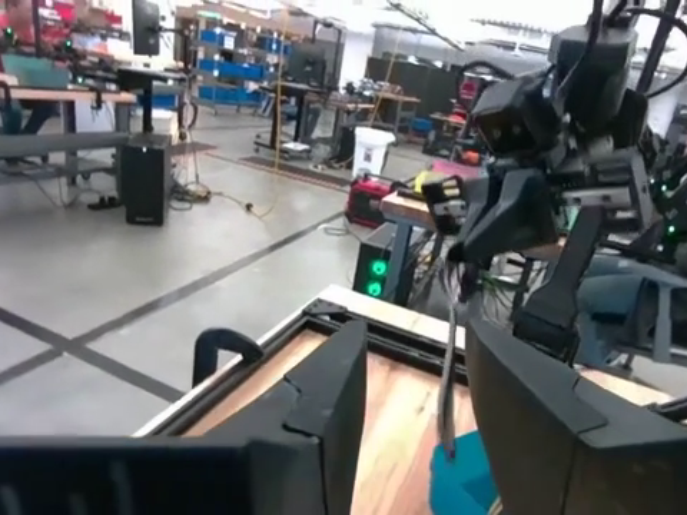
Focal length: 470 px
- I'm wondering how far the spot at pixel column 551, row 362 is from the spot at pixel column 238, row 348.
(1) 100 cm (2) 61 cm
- 2
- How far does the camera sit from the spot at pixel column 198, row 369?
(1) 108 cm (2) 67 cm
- 2
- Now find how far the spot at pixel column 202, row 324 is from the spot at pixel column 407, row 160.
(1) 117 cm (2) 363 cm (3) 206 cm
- 2
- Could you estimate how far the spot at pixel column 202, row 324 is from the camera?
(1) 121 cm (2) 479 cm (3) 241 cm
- 3
